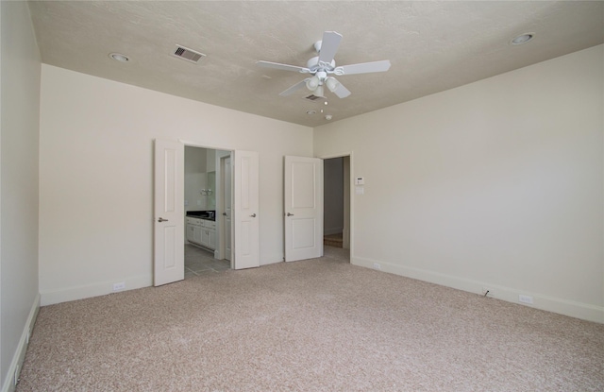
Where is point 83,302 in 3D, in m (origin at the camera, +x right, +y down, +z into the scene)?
(-2.61, 1.27, 3.32)

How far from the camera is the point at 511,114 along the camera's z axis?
3408 mm

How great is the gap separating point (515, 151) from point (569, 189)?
664mm

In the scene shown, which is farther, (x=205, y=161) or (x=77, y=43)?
(x=205, y=161)

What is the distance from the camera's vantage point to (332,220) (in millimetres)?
8516

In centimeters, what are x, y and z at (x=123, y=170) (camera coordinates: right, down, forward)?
(-243, -35, 378)

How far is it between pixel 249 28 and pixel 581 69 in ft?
11.4

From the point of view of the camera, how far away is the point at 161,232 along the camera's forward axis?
398 centimetres

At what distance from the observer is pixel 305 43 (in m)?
2.74

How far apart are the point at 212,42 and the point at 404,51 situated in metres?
1.95

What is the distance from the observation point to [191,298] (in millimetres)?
3482

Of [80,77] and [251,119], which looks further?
[251,119]

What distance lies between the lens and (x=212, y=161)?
25.6 ft

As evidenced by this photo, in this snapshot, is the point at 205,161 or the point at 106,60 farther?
the point at 205,161

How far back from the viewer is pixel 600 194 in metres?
2.84

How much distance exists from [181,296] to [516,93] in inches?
191

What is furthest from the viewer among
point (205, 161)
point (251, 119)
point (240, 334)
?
point (205, 161)

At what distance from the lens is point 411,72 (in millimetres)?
3391

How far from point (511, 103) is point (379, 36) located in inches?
79.5

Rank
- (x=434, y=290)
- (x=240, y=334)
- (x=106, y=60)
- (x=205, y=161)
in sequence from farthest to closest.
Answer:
(x=205, y=161) > (x=434, y=290) > (x=106, y=60) > (x=240, y=334)

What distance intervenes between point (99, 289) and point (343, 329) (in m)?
3.12

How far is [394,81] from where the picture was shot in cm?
366

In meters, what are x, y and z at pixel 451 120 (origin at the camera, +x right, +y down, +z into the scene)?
(2.13, -1.07, 3.96)
